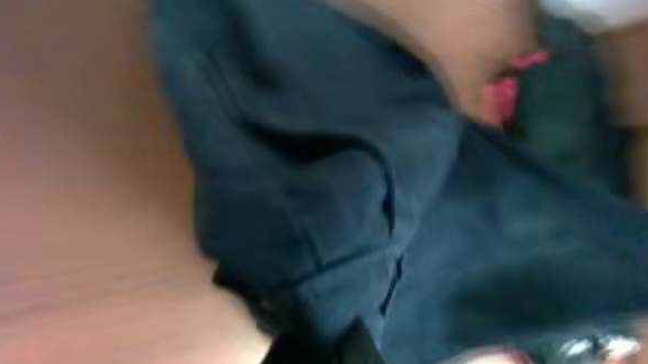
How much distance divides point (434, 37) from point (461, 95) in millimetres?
96

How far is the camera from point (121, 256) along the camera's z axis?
10.77 inches

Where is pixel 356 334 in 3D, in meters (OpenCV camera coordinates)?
(0.006, 0.029, 0.068)

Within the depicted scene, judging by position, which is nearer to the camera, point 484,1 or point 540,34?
point 484,1

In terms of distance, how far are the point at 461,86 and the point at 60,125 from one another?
1.647 ft

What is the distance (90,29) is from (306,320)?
307 millimetres

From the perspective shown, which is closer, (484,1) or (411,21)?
(411,21)

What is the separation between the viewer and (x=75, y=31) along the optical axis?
0.272 metres

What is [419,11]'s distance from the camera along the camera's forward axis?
1.662ft

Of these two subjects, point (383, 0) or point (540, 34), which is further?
point (540, 34)

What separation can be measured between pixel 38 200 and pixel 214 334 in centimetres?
16.7

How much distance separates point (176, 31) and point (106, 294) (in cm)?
22.3

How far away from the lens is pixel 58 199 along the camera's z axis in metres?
0.255

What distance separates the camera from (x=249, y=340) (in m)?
0.323

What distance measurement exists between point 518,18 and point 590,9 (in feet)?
0.519

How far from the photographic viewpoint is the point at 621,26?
2.379ft

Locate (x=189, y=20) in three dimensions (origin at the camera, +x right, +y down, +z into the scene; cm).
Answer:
(-11.9, -14.4, 31.9)

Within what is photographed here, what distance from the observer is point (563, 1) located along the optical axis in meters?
0.660

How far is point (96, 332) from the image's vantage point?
0.260 m

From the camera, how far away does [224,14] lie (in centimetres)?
33.4

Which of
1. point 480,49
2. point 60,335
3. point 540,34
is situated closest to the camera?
point 60,335

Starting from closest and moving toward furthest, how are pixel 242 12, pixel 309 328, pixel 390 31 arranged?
pixel 309 328 → pixel 242 12 → pixel 390 31

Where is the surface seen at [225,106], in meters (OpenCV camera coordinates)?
(-0.087, -0.067, 0.319)
